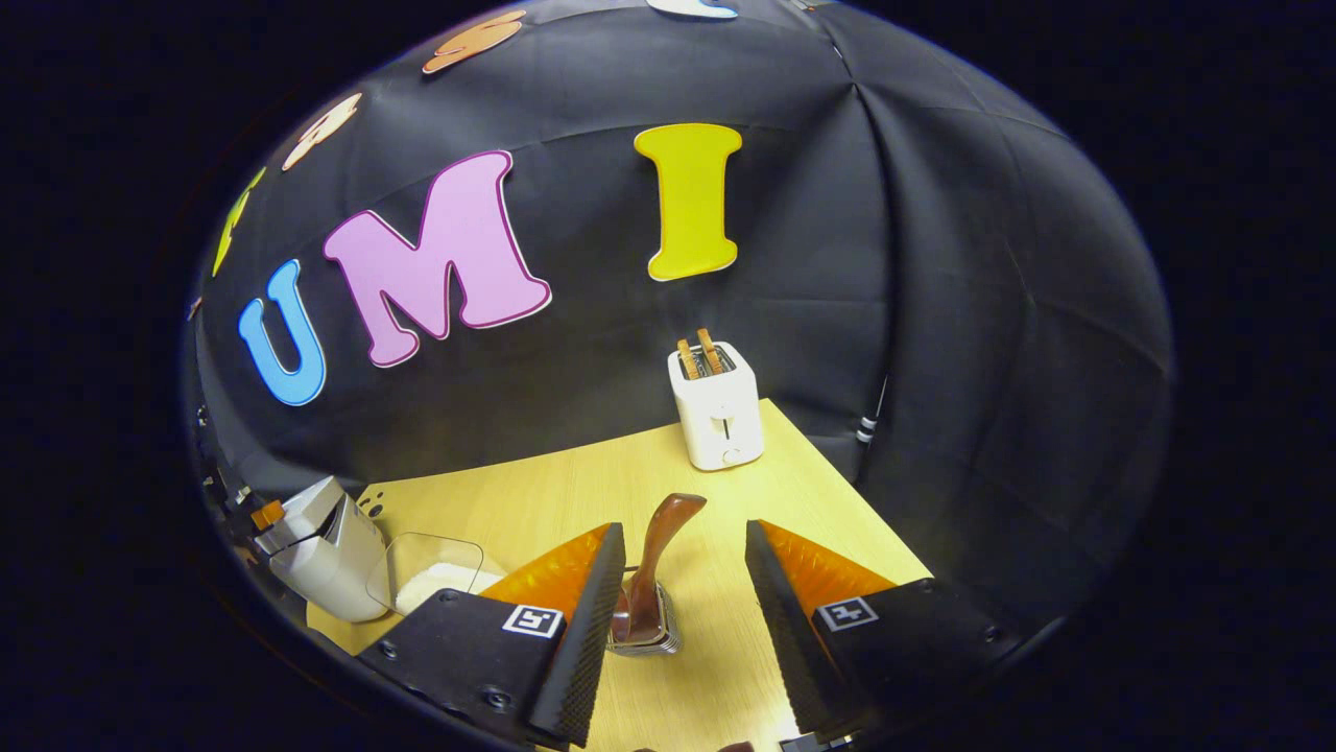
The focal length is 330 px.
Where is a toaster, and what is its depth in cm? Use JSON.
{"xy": [718, 407], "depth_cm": 44.8}
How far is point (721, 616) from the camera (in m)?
0.272
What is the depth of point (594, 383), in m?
0.586
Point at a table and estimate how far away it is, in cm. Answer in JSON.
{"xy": [585, 491], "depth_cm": 52.4}
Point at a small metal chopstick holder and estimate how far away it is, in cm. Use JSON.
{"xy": [645, 632], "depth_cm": 19.8}
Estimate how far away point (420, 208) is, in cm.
31.2
